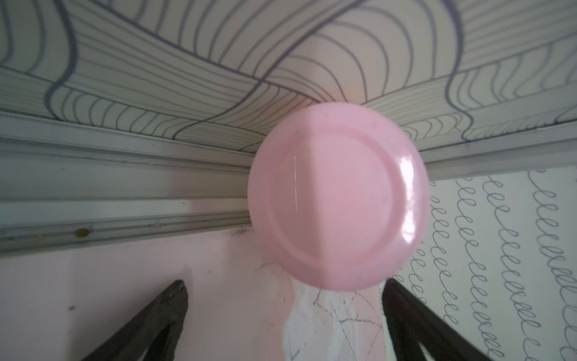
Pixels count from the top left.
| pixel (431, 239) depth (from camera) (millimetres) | 244 |
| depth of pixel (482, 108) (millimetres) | 133 |
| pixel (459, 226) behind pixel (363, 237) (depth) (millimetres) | 143 |
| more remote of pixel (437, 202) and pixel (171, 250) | pixel (437, 202) |
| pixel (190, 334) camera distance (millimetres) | 97 |
